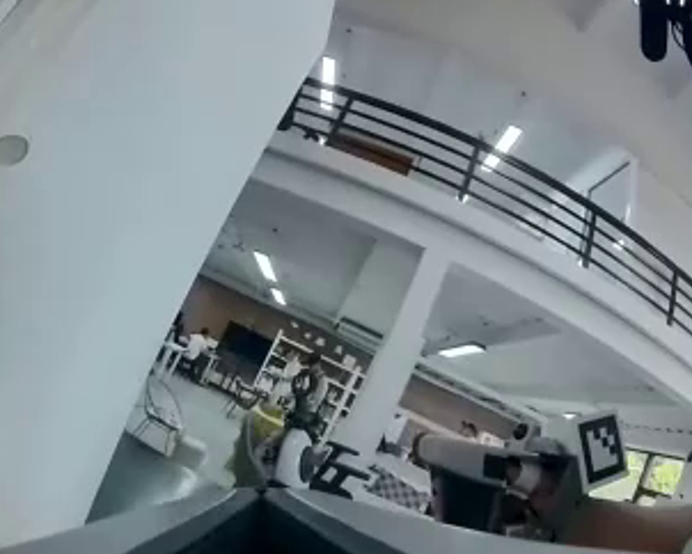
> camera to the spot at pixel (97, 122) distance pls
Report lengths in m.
0.308 meters
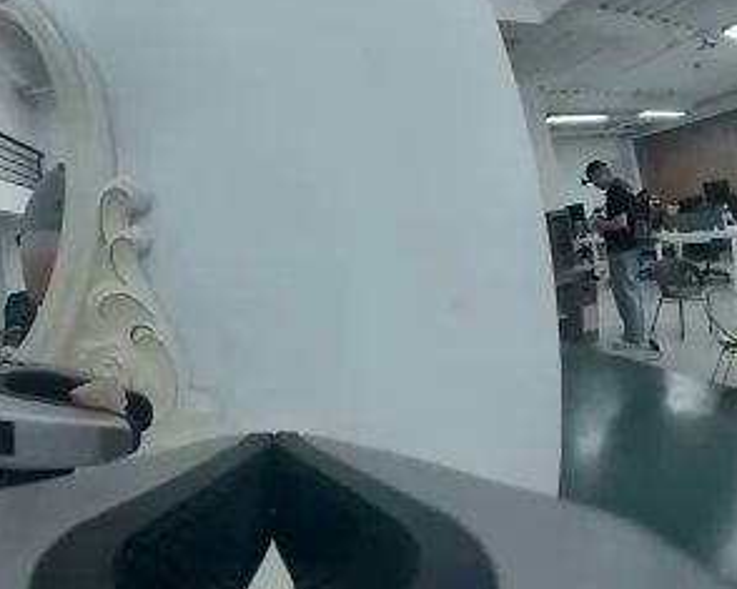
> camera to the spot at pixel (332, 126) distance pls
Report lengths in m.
0.482 meters
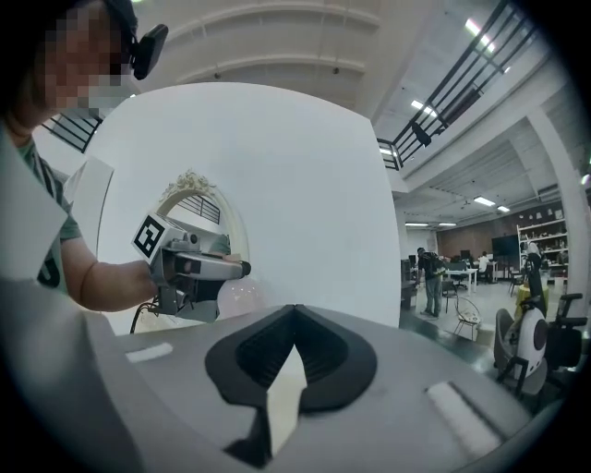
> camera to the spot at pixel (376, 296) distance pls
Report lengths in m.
0.497 meters
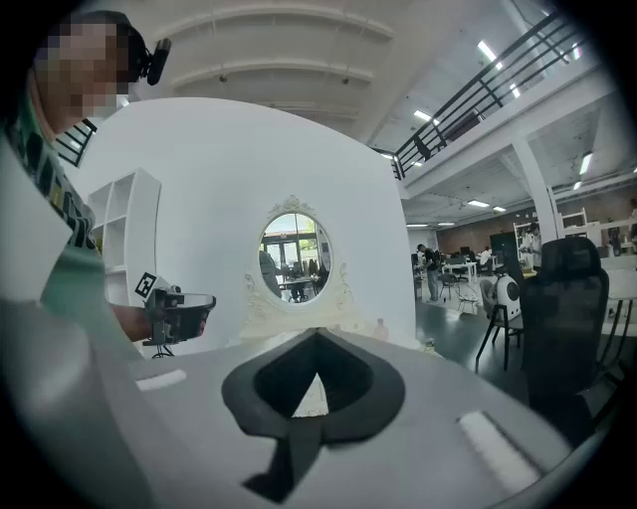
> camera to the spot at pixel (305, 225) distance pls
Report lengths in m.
0.939 meters
